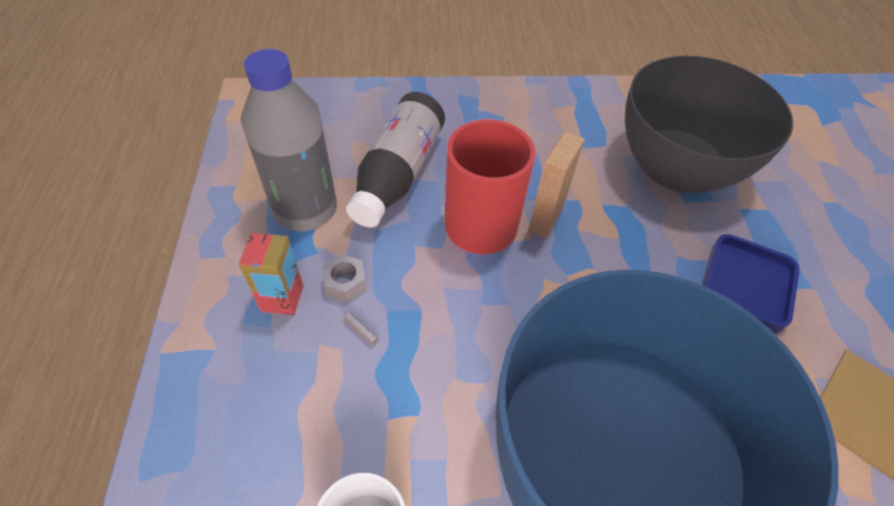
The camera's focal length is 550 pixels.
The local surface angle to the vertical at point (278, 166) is 0 degrees.
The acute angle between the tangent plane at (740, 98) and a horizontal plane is 77 degrees.
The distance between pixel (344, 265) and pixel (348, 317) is 4.7 centimeters.
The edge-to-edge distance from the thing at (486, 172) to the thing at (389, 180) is 3.5 centimeters.
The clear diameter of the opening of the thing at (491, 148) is 6.0 centimeters.
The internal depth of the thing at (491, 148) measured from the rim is 9.0 centimeters.
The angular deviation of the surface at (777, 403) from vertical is 5 degrees.
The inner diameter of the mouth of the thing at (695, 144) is 13.7 centimeters.
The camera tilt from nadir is 36 degrees.
